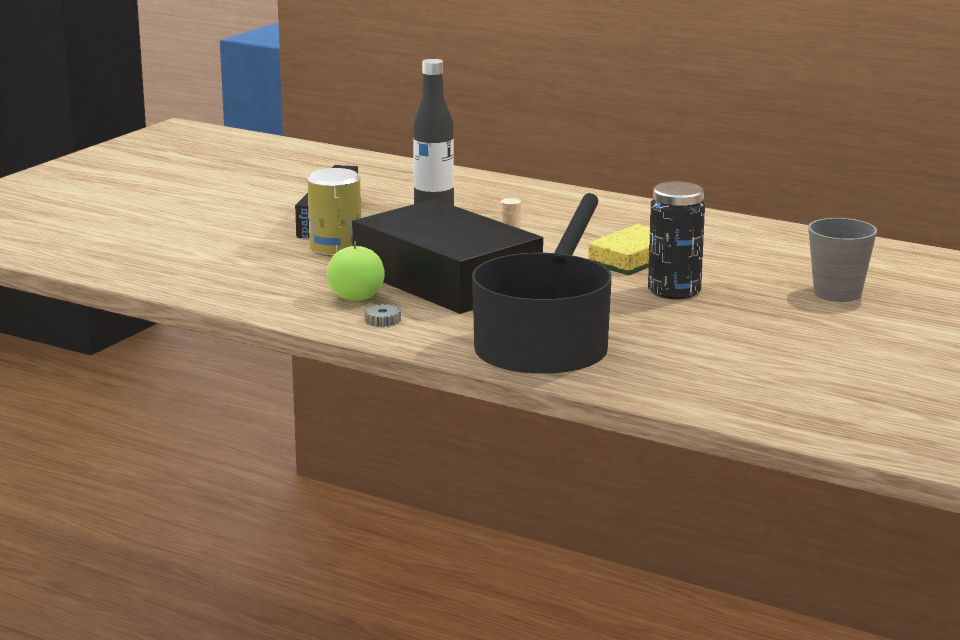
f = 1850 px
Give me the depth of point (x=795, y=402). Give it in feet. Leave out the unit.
7.0

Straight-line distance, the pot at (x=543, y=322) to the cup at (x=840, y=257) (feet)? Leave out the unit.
1.5

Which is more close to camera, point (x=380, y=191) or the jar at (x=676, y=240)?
jar at (x=676, y=240)

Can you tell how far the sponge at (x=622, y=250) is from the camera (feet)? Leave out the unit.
8.3

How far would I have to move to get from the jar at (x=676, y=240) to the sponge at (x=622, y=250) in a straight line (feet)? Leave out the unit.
0.5

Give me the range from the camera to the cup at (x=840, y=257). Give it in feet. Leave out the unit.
7.9

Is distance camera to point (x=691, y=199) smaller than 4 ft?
No

